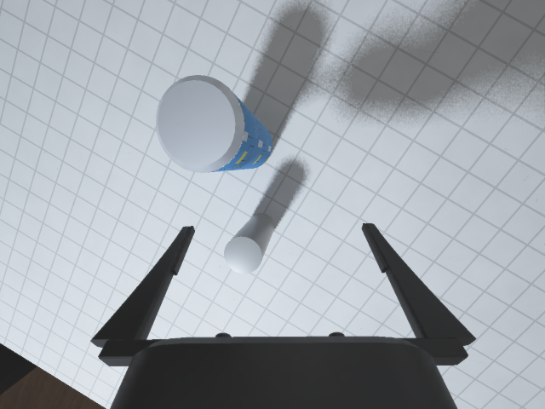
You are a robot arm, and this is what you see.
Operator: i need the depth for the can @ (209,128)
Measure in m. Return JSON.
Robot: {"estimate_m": 0.120}
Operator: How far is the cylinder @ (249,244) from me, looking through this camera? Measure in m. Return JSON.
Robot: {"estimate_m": 0.178}
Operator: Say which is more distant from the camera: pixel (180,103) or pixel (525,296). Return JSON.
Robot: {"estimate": "pixel (525,296)"}
